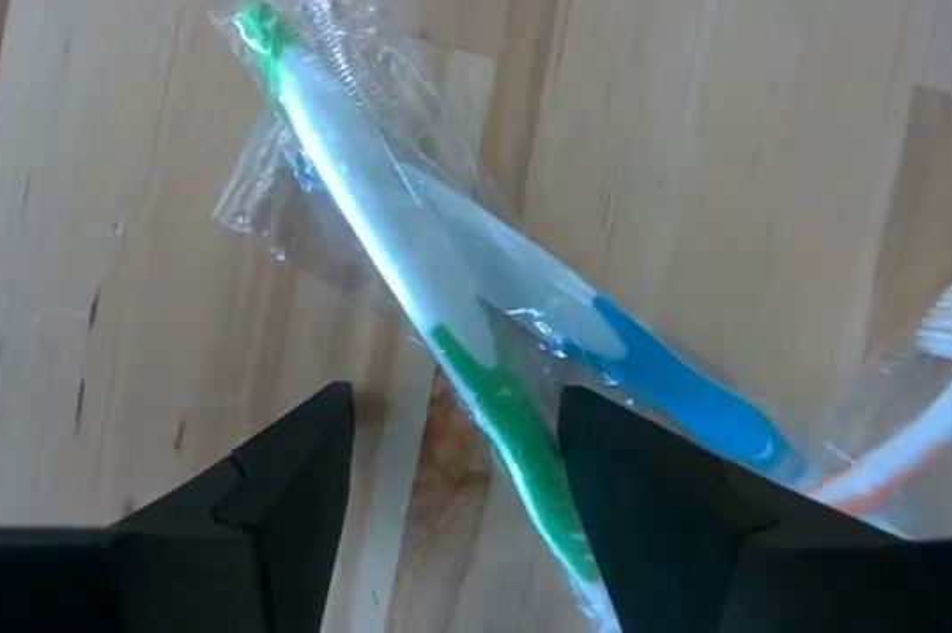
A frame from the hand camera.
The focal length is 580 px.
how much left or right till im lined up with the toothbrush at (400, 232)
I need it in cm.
Left by 1.0cm
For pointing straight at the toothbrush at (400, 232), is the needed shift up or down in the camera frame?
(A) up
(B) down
(A)
